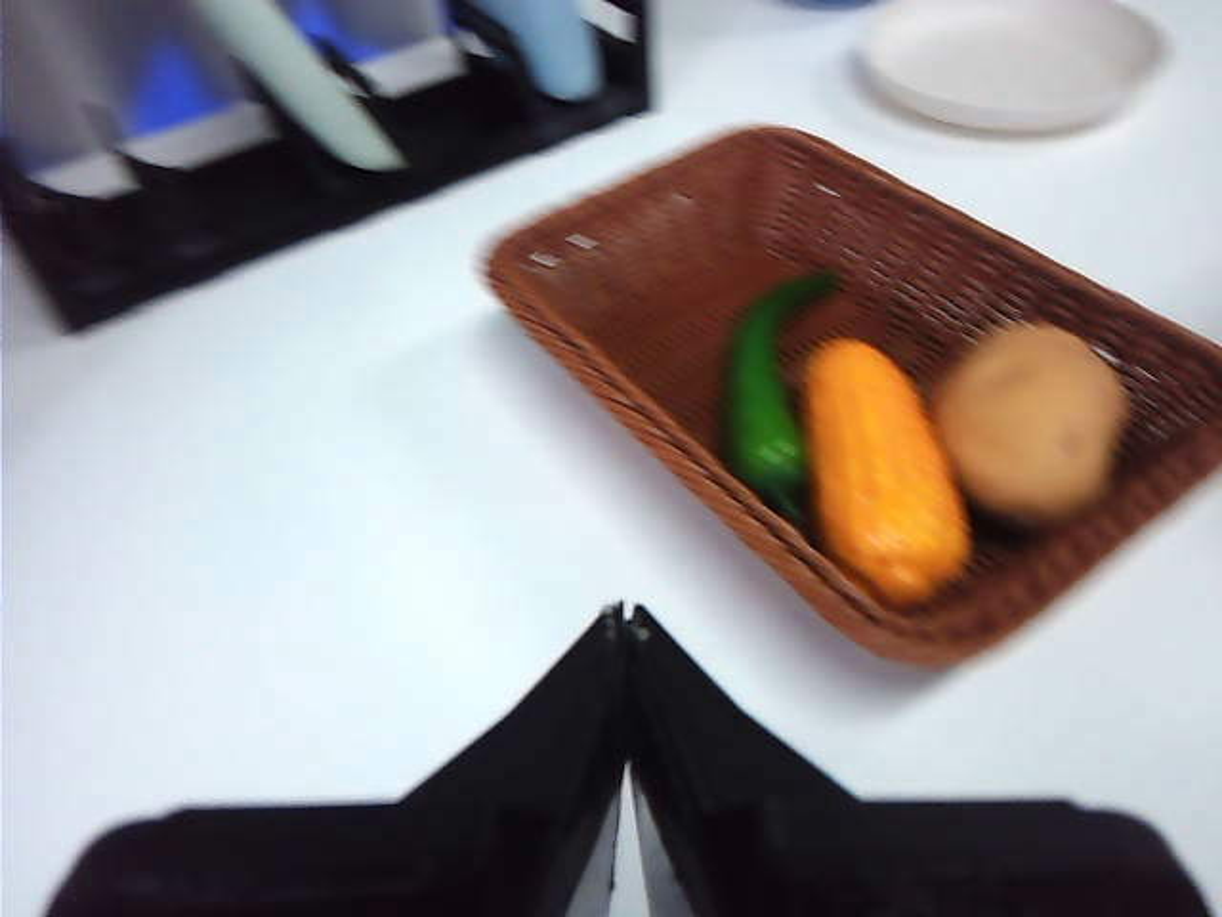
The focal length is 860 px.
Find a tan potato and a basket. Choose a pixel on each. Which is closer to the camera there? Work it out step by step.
Tan potato: at (1032, 423), depth ≈ 29.2 cm
Basket: at (631, 287), depth ≈ 45.2 cm
Depths: 29.2 < 45.2
Answer: tan potato
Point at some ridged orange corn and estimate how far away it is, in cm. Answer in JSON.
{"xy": [879, 469], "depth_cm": 30.6}
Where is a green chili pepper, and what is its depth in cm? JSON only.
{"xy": [762, 392], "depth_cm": 36.0}
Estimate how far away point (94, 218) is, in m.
0.542
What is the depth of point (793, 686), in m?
0.320
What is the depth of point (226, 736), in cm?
33.2
